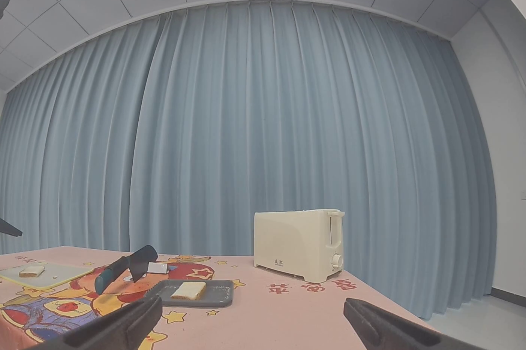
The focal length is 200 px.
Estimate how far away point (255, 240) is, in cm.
54.3
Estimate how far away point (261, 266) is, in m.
0.528
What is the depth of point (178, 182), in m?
1.250
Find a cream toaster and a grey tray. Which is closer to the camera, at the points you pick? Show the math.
Cream toaster: at (300, 243), depth ≈ 42.1 cm
Grey tray: at (218, 293), depth ≈ 34.2 cm
Depths: 34.2 < 42.1
Closer: grey tray
